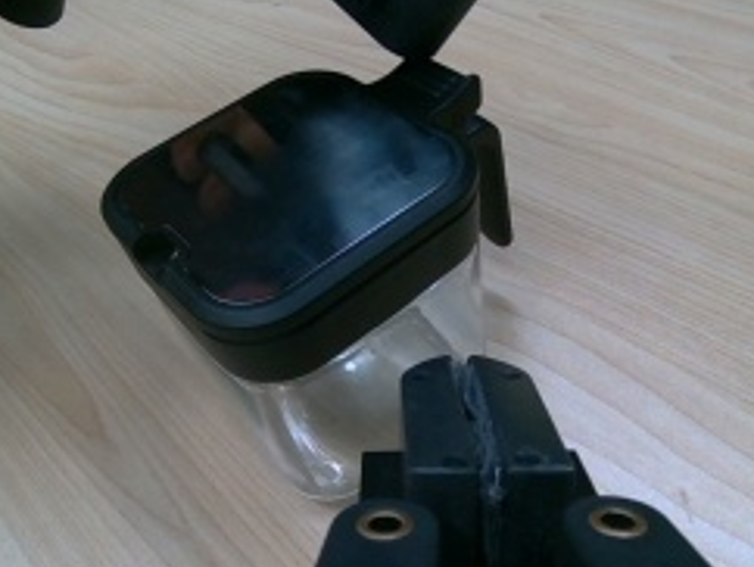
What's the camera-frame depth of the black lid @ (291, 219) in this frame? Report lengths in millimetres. 147
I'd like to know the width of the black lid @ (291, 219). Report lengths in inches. 2.8
